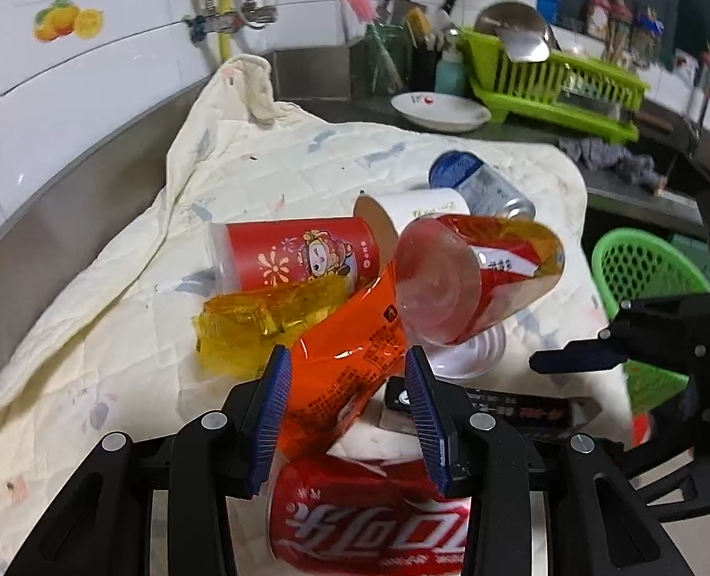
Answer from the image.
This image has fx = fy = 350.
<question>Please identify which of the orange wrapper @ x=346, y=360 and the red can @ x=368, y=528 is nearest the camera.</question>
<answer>the red can</answer>
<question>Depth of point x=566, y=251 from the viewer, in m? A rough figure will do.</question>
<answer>Its depth is about 0.32m.</answer>
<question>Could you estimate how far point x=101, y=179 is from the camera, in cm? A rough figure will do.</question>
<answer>Roughly 28cm from the viewpoint.</answer>
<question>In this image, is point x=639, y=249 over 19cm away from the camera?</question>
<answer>Yes.</answer>
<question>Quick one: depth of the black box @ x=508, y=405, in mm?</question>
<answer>I'd estimate 163mm.</answer>
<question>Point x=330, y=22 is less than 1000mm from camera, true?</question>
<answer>Yes.</answer>
